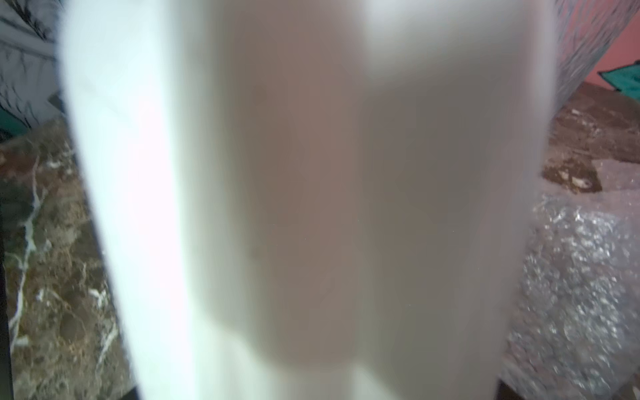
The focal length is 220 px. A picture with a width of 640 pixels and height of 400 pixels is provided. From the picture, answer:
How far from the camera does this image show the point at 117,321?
0.216 meters

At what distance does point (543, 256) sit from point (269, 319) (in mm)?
248

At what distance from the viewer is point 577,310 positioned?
183 millimetres

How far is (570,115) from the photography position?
284 millimetres

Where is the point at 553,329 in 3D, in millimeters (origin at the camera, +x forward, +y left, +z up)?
(179, -190, -93)

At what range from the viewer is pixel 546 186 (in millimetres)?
240

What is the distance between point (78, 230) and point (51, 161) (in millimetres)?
155

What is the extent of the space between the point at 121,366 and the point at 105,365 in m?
0.016

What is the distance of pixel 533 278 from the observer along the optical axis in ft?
0.649

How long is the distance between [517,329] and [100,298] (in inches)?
15.27

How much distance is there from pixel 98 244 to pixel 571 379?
457 millimetres

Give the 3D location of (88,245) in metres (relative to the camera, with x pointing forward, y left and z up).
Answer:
(0.259, 0.264, -0.043)

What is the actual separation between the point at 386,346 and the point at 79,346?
27.8 cm

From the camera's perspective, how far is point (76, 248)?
0.259 meters

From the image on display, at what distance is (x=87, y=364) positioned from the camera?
20.1 centimetres

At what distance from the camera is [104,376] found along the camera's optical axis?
7.67 inches

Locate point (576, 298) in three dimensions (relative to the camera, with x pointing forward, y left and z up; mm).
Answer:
(187, -218, -73)

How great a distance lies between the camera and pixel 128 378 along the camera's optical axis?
19.3 centimetres

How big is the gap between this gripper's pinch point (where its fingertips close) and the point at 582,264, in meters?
0.258
